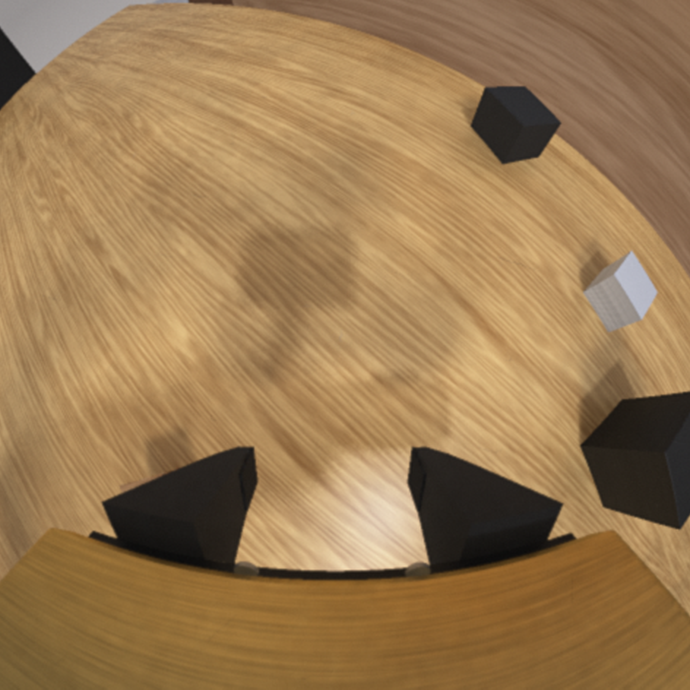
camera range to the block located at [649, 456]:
10 centimeters
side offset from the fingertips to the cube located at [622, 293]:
18 centimeters to the right
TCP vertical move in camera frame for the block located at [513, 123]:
Up
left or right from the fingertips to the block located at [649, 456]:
Right
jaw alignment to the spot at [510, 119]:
12 centimeters to the right, 18 centimeters up
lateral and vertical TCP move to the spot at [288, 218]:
3 centimeters to the left, 10 centimeters up
